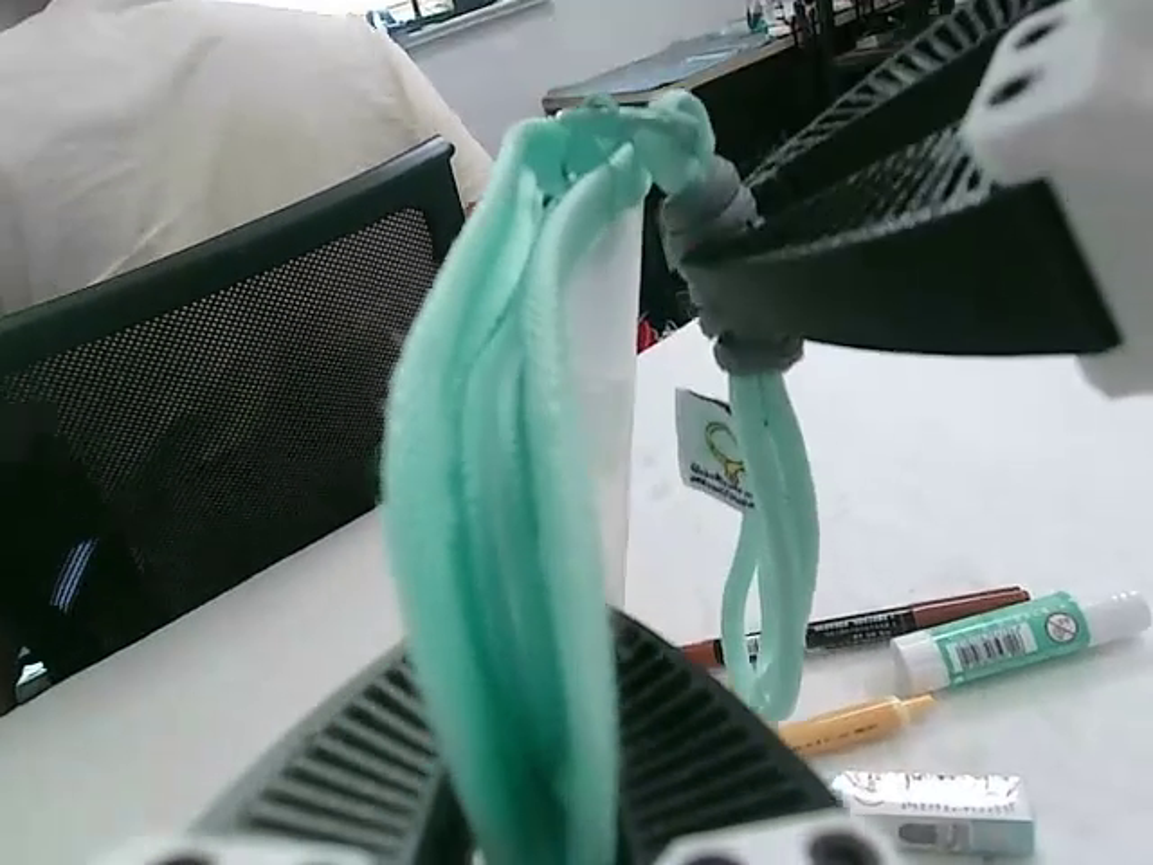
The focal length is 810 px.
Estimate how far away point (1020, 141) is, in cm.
8.2
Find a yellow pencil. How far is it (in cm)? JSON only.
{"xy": [860, 727], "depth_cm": 26.8}
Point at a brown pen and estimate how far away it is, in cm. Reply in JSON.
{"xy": [865, 628], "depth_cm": 30.2}
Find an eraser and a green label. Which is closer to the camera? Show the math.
Eraser: at (937, 804), depth ~ 23.3 cm
Green label: at (1013, 638), depth ~ 26.9 cm
Depths: 23.3 < 26.9
Answer: eraser
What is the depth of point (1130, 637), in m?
0.27
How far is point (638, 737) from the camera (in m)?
0.09
